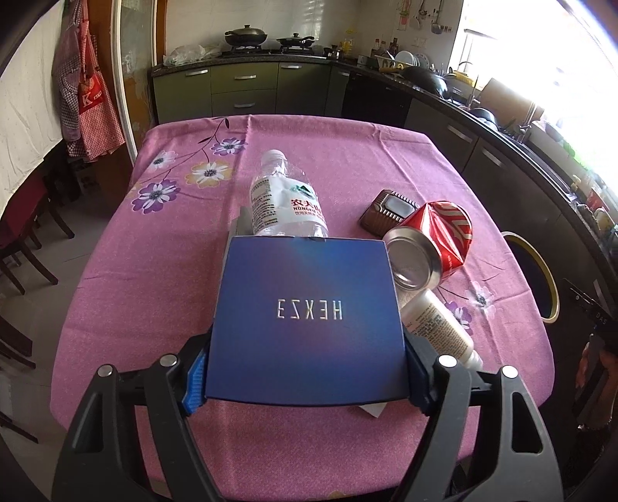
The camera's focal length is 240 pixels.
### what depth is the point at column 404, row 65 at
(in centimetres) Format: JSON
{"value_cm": 101.9}

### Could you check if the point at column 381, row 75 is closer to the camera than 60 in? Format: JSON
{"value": true}

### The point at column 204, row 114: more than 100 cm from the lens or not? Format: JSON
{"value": true}

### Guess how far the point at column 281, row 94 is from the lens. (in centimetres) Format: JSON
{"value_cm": 142.4}

